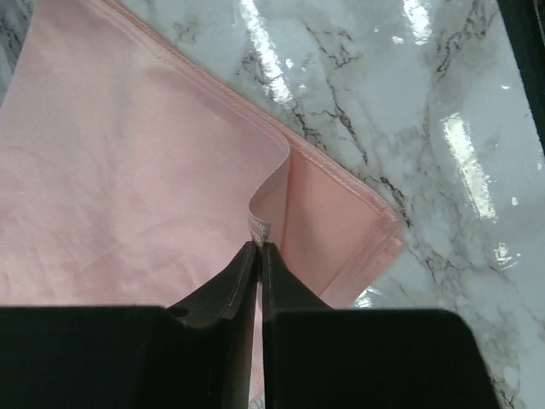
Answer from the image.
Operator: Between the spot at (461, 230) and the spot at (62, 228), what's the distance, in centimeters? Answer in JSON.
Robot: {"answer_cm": 25.2}
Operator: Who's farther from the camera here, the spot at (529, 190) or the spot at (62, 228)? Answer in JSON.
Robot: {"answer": "spot at (62, 228)"}
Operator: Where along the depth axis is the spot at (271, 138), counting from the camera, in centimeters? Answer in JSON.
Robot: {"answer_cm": 18.2}
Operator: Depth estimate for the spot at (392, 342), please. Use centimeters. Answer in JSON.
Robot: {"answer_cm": 3.1}
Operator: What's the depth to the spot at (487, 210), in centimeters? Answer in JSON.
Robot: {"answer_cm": 16.4}
